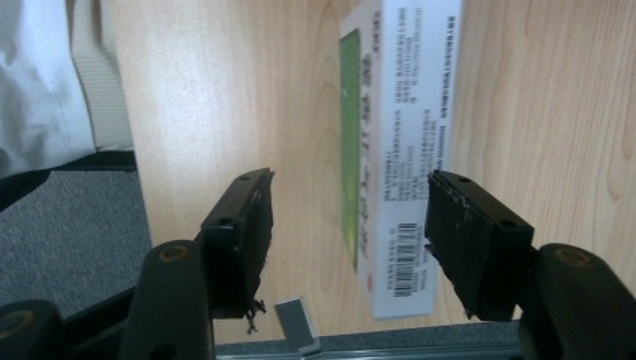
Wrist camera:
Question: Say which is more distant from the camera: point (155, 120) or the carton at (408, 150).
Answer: Point (155, 120).

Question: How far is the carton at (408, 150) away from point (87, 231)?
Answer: Approximately 38.7 inches.

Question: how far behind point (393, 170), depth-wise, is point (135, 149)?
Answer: Approximately 3.1 inches.

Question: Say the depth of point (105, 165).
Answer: Approximately 13.7 inches.

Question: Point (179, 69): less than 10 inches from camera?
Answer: Yes.

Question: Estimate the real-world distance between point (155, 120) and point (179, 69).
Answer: Approximately 1.4 inches.

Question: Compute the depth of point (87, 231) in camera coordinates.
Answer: Approximately 33.7 inches.

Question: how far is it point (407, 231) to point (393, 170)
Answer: Approximately 1.1 inches.

